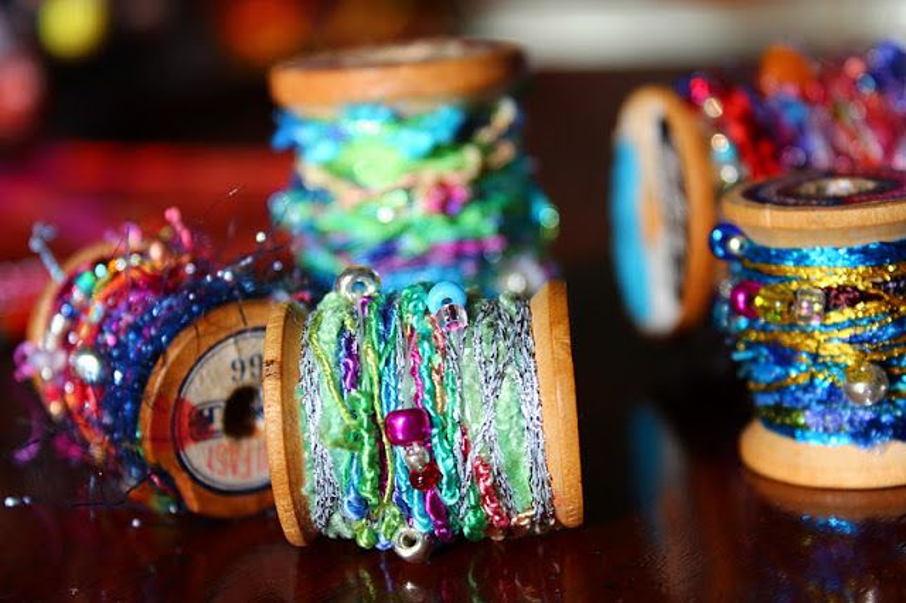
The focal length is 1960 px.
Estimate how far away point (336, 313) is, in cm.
19.9
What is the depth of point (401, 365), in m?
0.20
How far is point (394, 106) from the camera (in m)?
0.23
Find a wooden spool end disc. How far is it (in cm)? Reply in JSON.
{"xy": [661, 211], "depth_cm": 26.0}
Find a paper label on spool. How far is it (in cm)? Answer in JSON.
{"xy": [651, 225], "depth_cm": 26.8}
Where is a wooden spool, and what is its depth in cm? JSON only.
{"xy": [549, 401], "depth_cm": 19.3}
